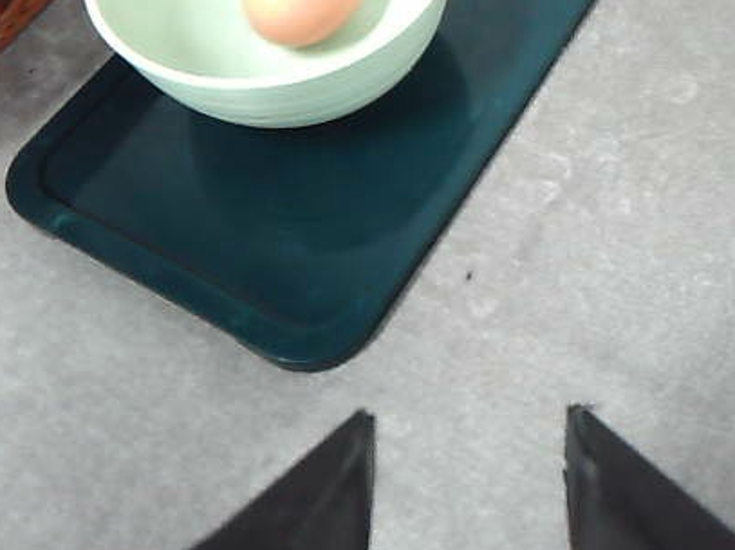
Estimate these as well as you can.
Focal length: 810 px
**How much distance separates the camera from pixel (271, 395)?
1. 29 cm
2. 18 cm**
1.

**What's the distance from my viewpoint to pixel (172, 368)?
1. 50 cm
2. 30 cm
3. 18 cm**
2.

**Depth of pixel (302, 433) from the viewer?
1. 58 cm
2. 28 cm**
2.

